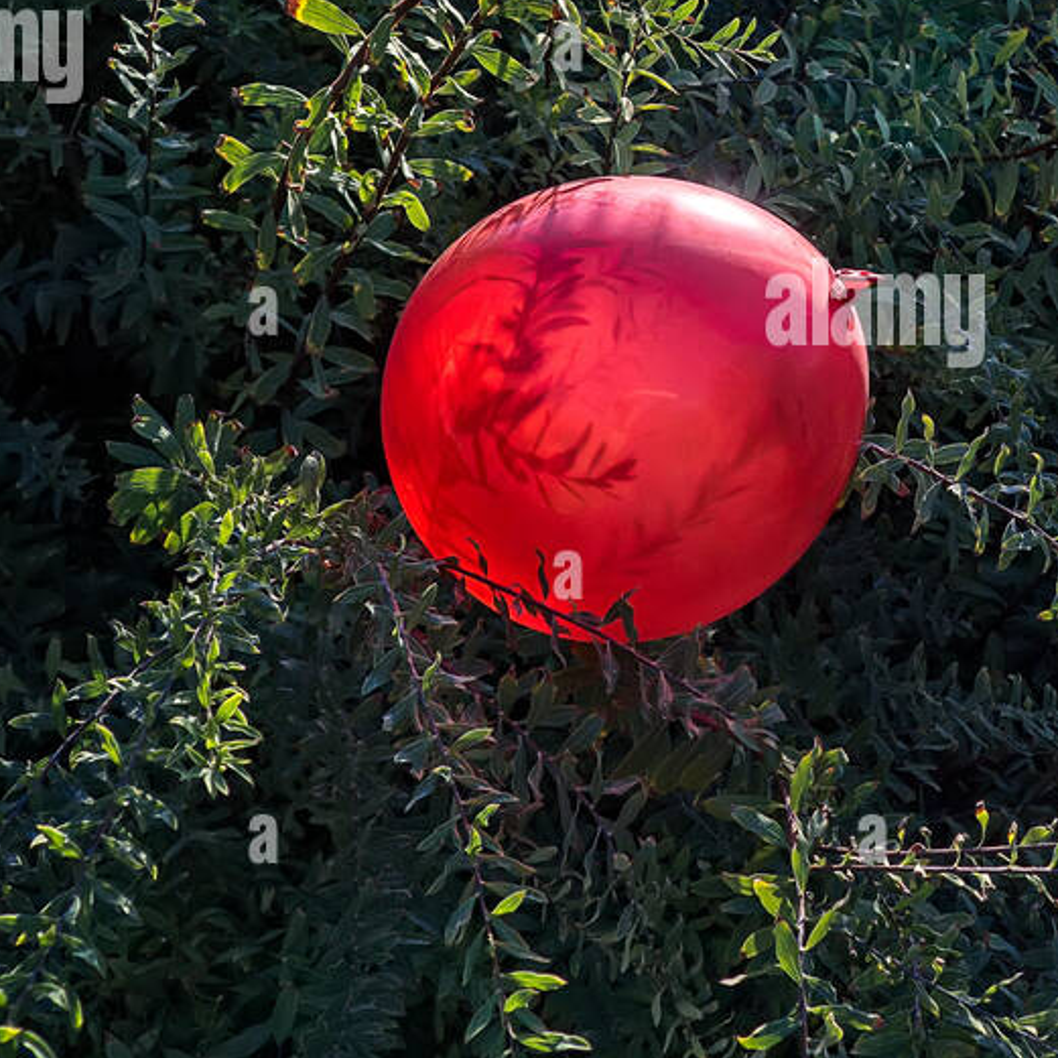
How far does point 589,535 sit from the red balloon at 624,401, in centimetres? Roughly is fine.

7 cm.

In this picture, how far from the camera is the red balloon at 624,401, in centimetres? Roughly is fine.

130 cm.

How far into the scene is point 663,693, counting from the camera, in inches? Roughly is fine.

55 in.

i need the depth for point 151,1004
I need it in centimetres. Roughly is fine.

149 cm.

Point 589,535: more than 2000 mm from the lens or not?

Nope.

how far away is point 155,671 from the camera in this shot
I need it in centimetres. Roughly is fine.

128 cm.

